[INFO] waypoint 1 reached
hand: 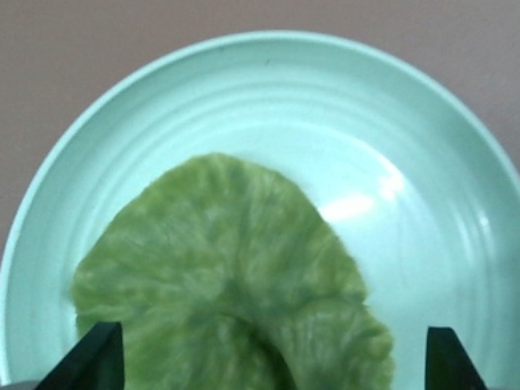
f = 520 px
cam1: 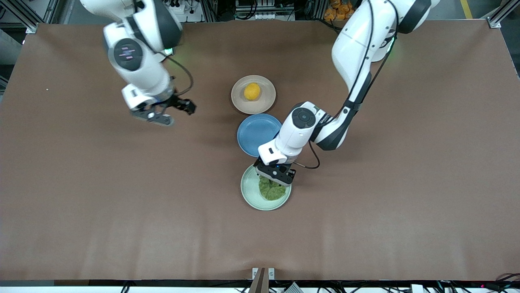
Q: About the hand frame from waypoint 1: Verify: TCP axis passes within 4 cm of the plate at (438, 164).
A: No.
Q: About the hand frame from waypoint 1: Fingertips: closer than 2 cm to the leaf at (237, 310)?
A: No.
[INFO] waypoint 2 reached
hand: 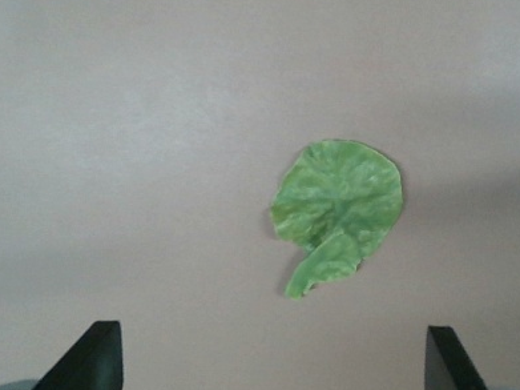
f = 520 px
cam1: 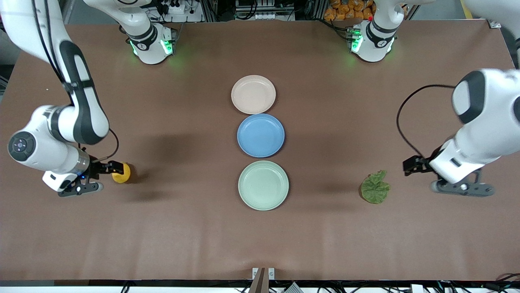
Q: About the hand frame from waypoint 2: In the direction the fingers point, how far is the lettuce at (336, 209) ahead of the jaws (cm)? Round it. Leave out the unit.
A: 28
